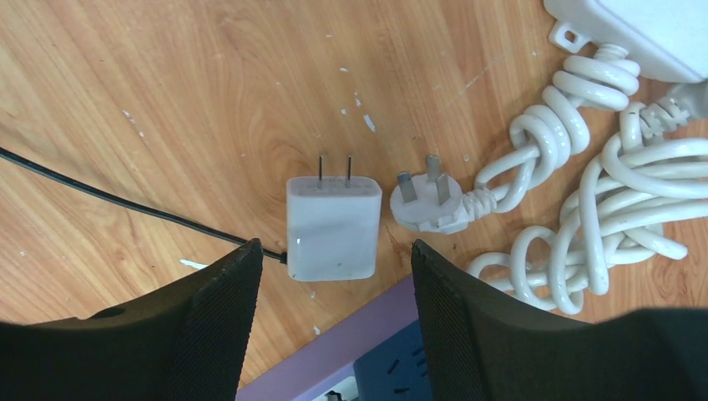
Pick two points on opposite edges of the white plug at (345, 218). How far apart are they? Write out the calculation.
True span ~ 3.4 cm
Endpoints: (287, 219), (379, 218)
Apparent span = sqrt((379 - 287)**2 + (219 - 218)**2) = 92 px
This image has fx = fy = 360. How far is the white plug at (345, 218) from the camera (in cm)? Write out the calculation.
Distance = focal length * true span / apparent span = 360 * 3.4 / 92 = 13.3 cm
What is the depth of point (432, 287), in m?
0.108
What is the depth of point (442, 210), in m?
0.161
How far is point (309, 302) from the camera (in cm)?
20.4
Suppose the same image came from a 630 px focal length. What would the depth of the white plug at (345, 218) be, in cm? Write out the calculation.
Distance = focal length * true span / apparent span = 630 * 3.4 / 92 = 23.3 cm
